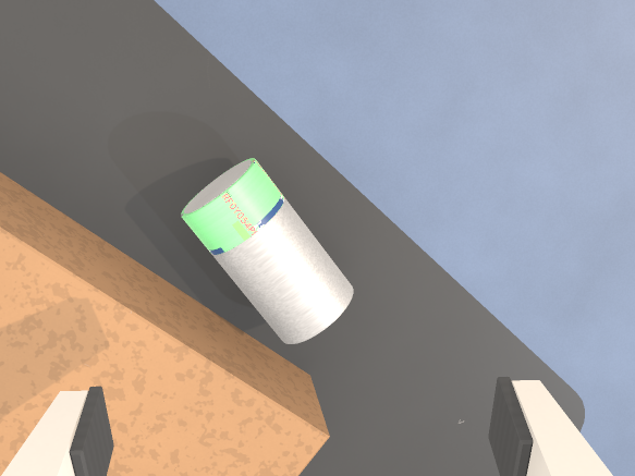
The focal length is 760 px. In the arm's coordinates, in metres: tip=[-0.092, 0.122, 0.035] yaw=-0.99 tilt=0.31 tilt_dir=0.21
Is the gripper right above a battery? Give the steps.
Battery: at (269, 252)
Going straight down, the gripper lands at: (257, 248)
Gap right in the picture ≈ 0.004 m
Gap up in the picture ≈ -0.001 m
Picture right, in the arm's axes = (cos(yaw), sin(yaw)) = (cos(-0.99), sin(-0.99)) = (0.549, -0.836)
Picture up, in the arm's axes = (-sin(yaw), cos(yaw)) = (0.836, 0.549)
Move = gap right × picture right + gap up × picture up = 0.004 × (0.549, -0.836) + (-0.001) × (0.836, 0.549) = (0.001, -0.004) m
New position = tip + move = (-0.092, 0.122) + (0.001, -0.004) = (-0.091, 0.118) m
Distance to move = √(0.001² + (-0.004)²) = 0.004 m
Lined up (within 0.02 m)? 0.004 < 0.02, so yes
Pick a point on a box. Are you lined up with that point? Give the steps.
Box: at (23, 326)
Going straight down, the gripper lands at: (257, 248)
Gap right in the picture ≈ -0.074 m
Gap up in the picture ≈ -0.017 m
Picture right, in the arm's axes = (cos(yaw), sin(yaw)) = (cos(-0.99), sin(-0.99)) = (0.549, -0.836)
Picture up, in the arm's axes = (-sin(yaw), cos(yaw)) = (0.836, 0.549)
Move = gap right × picture right + gap up × picture up = -0.074 × (0.549, -0.836) + (-0.017) × (0.836, 0.549) = (-0.055, 0.053) m
New position = tip + move = (-0.092, 0.122) + (-0.055, 0.053) = (-0.147, 0.175) m
Distance to move = √((-0.055)² + 0.053²) = 0.076 m
Lined up (within 0.02 m)? 0.076 ≥ 0.02, so no
